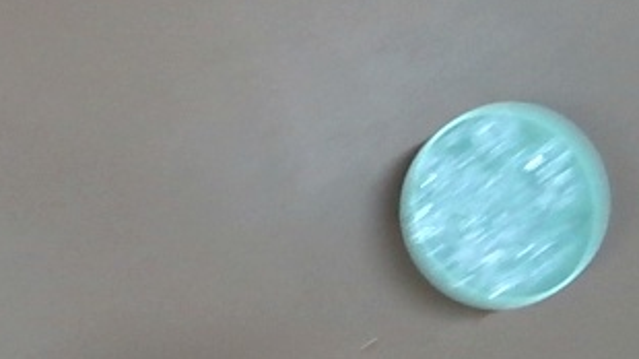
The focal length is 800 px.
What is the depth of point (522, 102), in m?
0.59
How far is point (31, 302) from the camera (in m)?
0.59
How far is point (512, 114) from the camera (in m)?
0.54
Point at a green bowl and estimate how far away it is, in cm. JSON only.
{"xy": [503, 192], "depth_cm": 55.0}
